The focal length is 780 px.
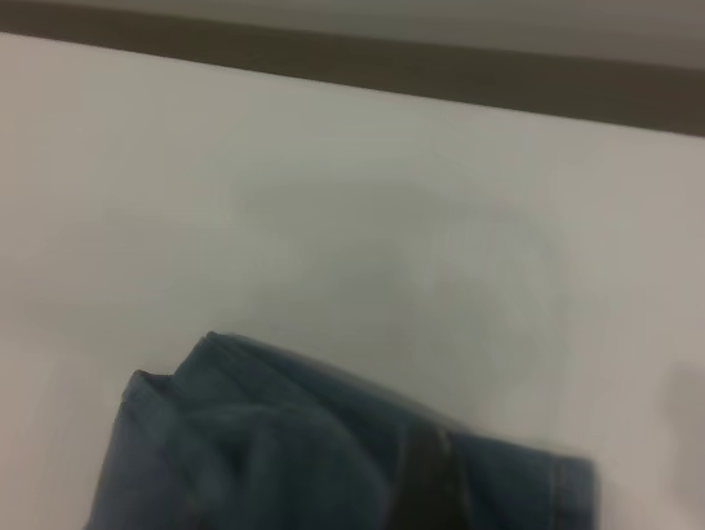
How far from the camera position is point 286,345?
42.5 cm

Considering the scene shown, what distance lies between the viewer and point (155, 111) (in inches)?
19.62

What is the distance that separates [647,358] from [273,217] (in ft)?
0.69

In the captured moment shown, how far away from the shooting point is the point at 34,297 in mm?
505

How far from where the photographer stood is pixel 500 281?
38.5 cm

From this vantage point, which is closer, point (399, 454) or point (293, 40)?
point (399, 454)

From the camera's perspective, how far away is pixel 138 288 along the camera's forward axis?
472 mm

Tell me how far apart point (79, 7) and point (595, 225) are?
1.533 feet

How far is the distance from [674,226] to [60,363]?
35.7cm

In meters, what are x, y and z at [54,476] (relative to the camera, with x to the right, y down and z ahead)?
(-0.177, 0.126, 0.466)

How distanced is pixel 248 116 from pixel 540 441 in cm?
24.8

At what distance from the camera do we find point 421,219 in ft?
1.34

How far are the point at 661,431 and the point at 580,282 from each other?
7.3 centimetres

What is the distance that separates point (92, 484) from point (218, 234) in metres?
0.16

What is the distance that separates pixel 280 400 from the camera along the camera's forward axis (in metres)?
0.41

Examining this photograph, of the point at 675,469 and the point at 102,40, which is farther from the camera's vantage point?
the point at 102,40

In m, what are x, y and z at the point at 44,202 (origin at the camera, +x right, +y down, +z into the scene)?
(-0.205, -0.042, 0.520)

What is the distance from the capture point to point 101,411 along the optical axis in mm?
461

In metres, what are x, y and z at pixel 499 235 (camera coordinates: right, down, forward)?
(0.072, -0.014, 0.389)

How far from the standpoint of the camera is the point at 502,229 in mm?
389

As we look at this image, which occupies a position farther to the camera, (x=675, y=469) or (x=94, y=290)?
(x=94, y=290)
